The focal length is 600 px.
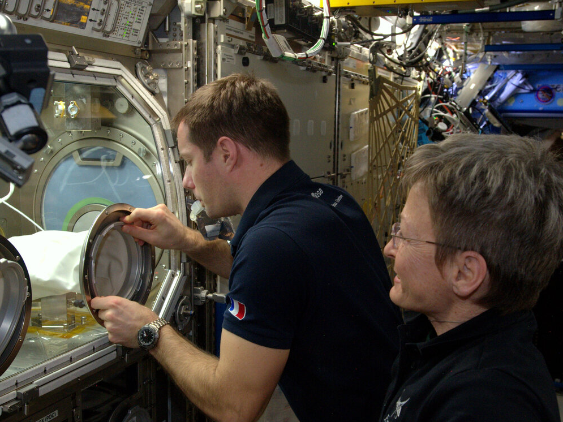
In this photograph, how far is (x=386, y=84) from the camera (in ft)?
18.9

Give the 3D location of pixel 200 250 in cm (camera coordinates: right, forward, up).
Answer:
(-38, 279, -19)

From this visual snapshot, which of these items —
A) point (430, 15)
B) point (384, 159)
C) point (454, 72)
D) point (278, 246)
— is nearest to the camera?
point (278, 246)

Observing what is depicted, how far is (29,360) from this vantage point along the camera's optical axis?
2281mm

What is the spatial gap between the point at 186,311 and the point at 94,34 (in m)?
1.34

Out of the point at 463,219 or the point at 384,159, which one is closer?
the point at 463,219

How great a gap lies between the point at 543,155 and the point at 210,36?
71.8 inches

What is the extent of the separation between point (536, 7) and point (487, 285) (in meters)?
5.12

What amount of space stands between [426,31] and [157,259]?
13.7 feet

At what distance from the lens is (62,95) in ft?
8.96

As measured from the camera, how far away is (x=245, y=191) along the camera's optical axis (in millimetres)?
2338

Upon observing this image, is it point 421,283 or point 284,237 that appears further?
point 284,237

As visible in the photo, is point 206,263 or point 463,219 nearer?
point 463,219

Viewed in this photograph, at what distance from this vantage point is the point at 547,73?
8016mm

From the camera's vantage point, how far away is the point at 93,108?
2.85 m

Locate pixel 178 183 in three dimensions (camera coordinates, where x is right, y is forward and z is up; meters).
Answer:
(-0.48, 2.80, 0.12)

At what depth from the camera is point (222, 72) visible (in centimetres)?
289

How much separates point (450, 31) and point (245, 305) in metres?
5.52

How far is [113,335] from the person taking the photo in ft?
7.64

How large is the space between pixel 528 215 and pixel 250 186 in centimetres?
119

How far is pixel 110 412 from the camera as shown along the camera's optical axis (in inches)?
104

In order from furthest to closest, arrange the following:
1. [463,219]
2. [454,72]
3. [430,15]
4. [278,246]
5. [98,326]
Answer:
[454,72] → [430,15] → [98,326] → [278,246] → [463,219]

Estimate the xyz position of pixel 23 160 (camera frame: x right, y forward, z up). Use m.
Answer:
(-0.47, 1.10, 0.09)
